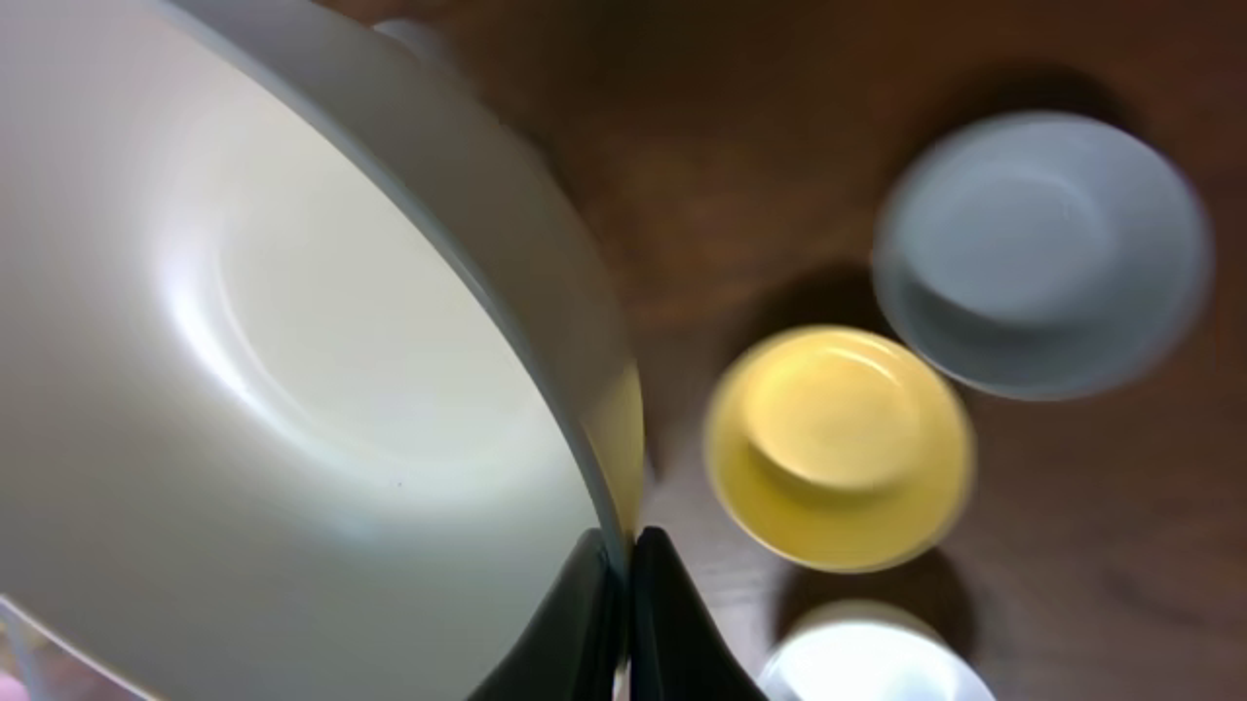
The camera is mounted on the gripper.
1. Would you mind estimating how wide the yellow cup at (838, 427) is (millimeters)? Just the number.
125
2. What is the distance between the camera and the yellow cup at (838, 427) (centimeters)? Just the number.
34.3
